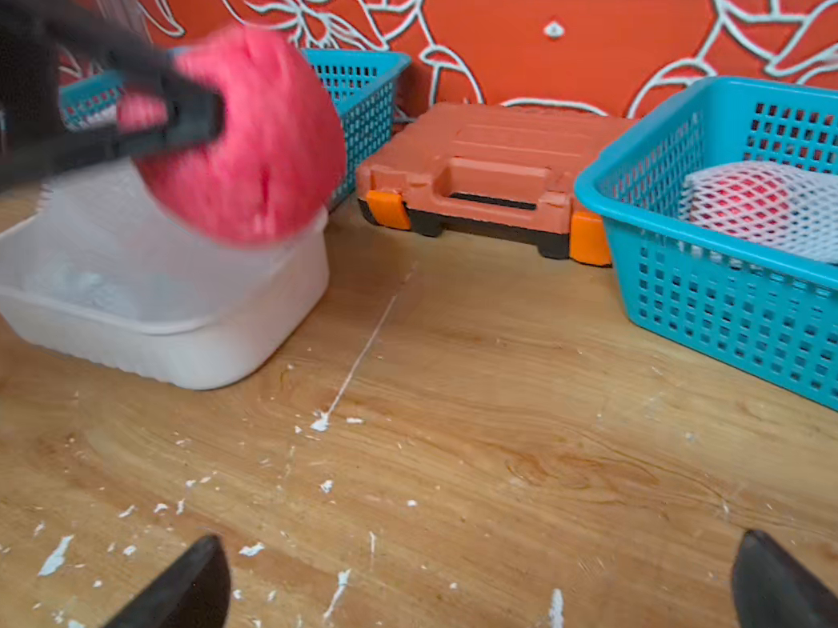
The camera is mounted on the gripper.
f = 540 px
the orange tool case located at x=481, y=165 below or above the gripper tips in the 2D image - above
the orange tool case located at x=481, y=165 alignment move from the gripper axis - 1 centimeter left; 6 centimeters down
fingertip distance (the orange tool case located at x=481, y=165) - 41 centimeters
